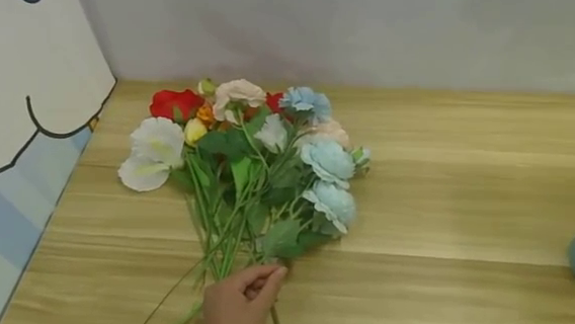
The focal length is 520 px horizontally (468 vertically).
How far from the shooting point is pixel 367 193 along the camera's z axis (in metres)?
0.70

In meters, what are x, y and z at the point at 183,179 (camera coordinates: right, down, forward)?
(-0.141, 0.024, 0.712)

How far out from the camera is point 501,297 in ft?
1.98

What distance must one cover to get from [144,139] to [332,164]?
25.6 centimetres

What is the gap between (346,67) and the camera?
0.79 meters

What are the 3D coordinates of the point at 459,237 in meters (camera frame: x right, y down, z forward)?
(0.207, 0.098, 0.647)

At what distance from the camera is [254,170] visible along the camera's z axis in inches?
27.30

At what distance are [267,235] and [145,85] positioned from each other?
398 mm

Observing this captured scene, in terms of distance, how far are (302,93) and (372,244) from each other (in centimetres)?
22.8

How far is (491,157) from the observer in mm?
711

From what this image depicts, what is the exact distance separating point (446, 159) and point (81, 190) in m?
0.51

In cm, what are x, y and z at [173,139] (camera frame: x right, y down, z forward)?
(-15.5, -3.5, 70.1)

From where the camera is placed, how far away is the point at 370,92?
31.87 inches

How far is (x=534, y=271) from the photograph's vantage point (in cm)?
61.7

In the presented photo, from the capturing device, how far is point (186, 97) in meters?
0.76

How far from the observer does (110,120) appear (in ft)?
2.62
